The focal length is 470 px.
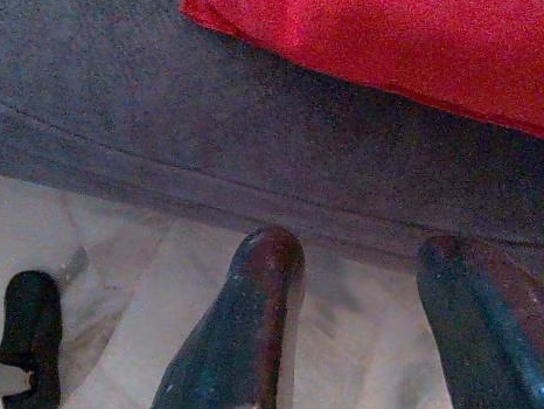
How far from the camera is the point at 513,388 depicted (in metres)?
0.06

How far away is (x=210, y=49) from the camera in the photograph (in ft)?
0.67

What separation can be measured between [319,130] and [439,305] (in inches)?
5.30

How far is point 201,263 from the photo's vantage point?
634 millimetres

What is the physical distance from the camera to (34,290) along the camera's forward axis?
0.64 meters

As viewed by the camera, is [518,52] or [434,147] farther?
[434,147]

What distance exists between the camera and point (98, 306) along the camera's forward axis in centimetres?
64.5

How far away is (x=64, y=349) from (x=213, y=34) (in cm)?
57.1

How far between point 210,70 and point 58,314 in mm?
545

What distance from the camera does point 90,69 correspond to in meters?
0.22

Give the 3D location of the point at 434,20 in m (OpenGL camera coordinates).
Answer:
(0.048, 0.054, -0.136)

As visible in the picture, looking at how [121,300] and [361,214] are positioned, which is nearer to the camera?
[361,214]

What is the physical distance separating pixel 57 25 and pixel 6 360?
1.633 ft

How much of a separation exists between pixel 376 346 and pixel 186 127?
471mm

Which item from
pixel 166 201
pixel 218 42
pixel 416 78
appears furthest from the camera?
pixel 166 201

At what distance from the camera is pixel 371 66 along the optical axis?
15.9 centimetres

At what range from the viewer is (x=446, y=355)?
0.281 feet

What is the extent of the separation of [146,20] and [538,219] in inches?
7.68

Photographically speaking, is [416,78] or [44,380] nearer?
[416,78]

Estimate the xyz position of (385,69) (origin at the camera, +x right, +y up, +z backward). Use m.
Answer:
(0.038, 0.045, -0.157)

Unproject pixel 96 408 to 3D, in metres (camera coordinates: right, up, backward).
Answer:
(-0.228, -0.265, -0.617)

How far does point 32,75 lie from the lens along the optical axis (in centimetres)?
23.5

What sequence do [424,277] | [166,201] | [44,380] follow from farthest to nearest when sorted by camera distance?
[44,380]
[166,201]
[424,277]
